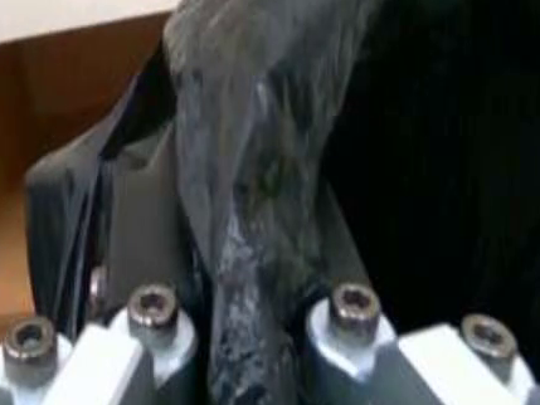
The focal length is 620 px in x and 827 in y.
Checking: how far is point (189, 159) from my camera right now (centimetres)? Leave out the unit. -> 10.9
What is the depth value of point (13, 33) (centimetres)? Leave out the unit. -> 43.3
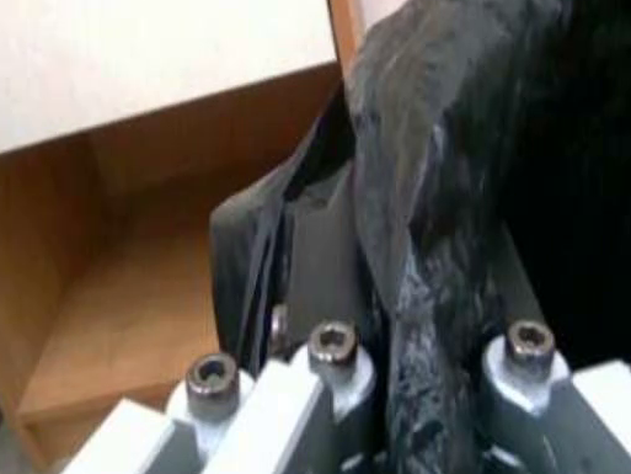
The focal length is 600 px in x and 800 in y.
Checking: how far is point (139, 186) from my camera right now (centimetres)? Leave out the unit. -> 84.2
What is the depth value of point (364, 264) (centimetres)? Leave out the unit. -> 11.2
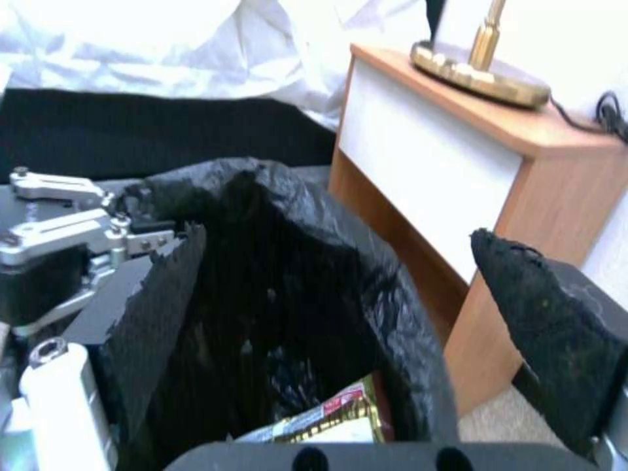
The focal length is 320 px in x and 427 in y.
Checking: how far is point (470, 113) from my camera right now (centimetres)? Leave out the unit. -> 40.4
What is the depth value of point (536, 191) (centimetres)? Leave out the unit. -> 40.0
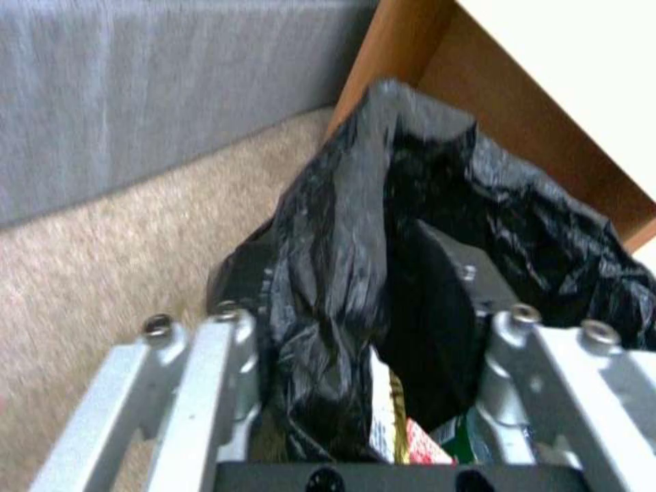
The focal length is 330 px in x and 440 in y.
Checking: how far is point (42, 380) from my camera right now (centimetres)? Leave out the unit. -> 28.4
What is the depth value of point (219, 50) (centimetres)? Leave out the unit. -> 37.7
